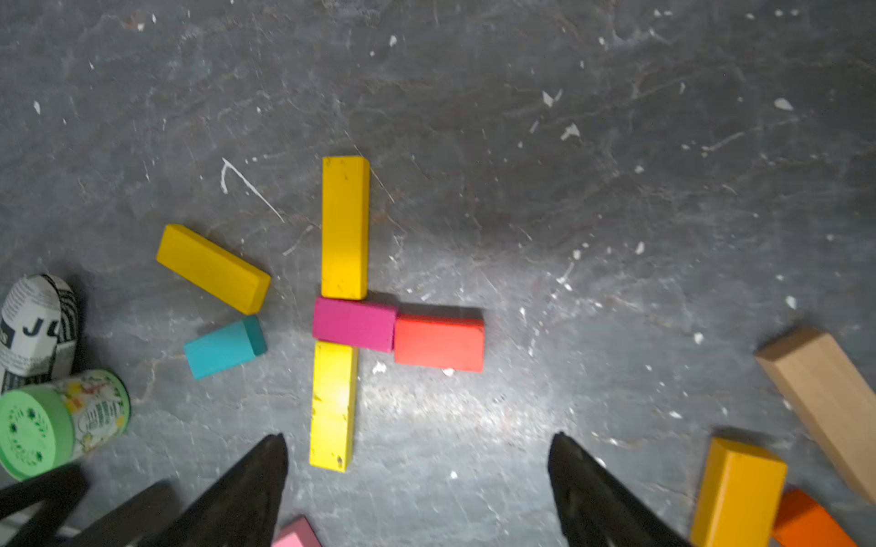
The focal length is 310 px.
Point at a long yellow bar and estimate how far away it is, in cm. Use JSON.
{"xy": [232, 280], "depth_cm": 23.2}
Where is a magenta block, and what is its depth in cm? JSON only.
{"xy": [354, 323], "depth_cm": 21.2}
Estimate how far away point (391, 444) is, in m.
0.23
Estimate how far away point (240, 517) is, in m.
0.07
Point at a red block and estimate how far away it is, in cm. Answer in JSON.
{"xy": [436, 343], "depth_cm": 20.2}
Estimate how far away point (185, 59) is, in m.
0.24
